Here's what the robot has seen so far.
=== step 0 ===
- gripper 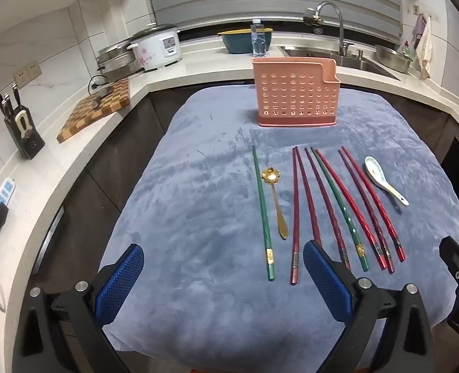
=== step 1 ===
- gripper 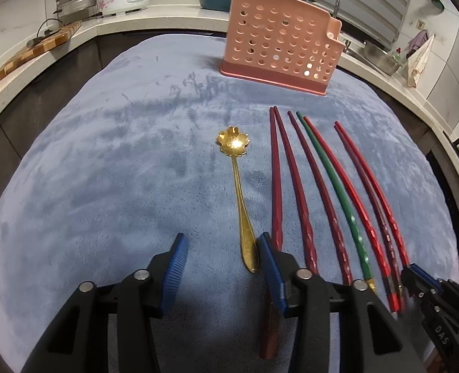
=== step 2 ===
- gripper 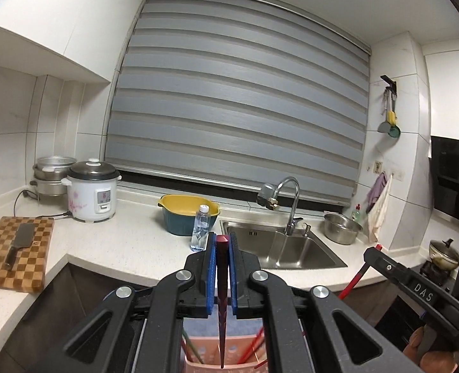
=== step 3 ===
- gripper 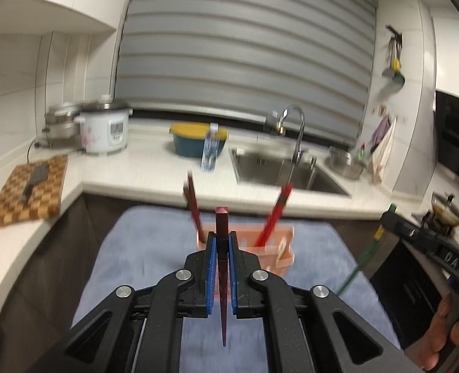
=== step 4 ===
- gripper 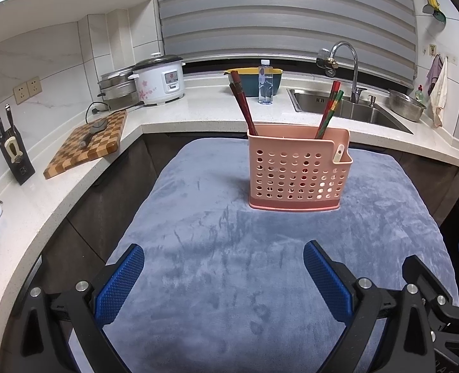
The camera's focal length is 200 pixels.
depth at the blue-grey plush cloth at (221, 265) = 27.6 cm.
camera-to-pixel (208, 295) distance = 23.9 cm.
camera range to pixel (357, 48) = 74.4 cm.
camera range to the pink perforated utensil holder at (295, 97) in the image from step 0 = 35.0 cm.
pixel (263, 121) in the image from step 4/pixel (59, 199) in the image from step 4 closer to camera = Pixel (59, 199) in the image from step 4.
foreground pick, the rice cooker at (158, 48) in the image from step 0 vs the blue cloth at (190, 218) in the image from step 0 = The blue cloth.
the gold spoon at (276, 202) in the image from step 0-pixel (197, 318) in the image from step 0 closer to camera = Pixel (197, 318) in the image from step 0.
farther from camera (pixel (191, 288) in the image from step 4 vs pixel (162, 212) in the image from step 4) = Pixel (162, 212) in the image from step 4.
